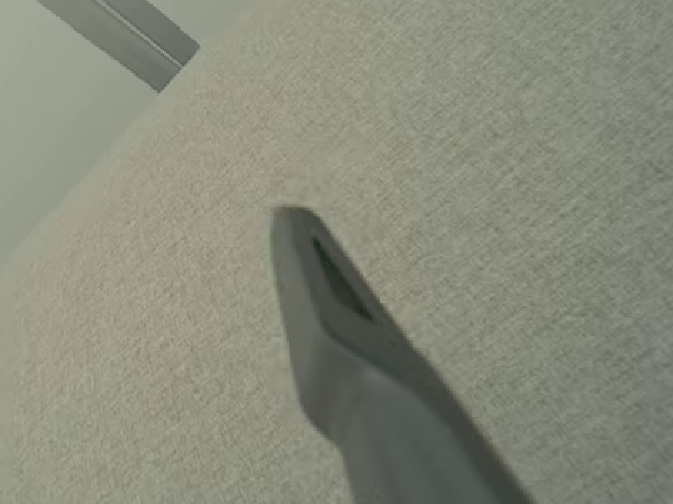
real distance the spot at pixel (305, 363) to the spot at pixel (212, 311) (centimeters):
20.7
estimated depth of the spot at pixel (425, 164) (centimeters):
27.1
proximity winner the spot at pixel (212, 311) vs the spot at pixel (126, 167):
spot at pixel (212, 311)
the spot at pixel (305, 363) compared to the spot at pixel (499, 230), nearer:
spot at pixel (305, 363)
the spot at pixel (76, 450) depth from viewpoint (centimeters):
31.0
